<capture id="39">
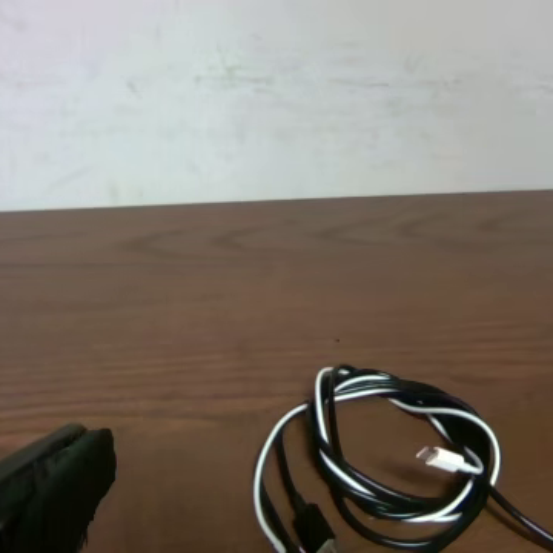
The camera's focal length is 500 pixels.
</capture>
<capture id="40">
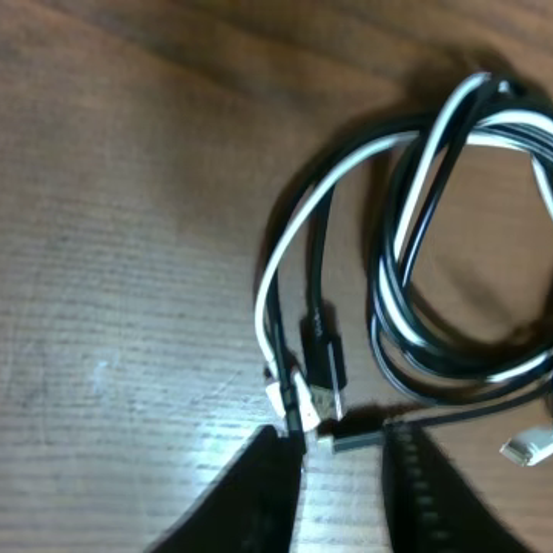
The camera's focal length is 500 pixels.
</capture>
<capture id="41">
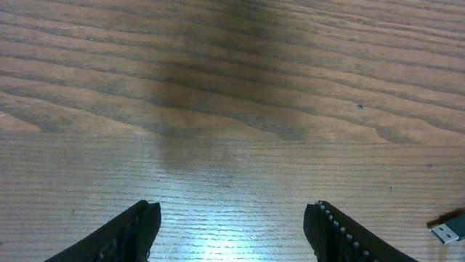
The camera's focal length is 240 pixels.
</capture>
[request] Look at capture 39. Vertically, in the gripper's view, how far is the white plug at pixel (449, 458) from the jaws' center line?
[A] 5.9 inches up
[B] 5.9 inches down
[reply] B
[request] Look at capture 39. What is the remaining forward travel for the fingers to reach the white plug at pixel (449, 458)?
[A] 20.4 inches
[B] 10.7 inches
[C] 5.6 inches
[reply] C
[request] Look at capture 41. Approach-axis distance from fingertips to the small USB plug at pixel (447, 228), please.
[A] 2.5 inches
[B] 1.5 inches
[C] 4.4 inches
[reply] A
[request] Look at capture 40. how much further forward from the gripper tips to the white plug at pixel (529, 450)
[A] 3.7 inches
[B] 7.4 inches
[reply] A
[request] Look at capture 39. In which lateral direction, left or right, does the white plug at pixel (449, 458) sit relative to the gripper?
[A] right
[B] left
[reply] A
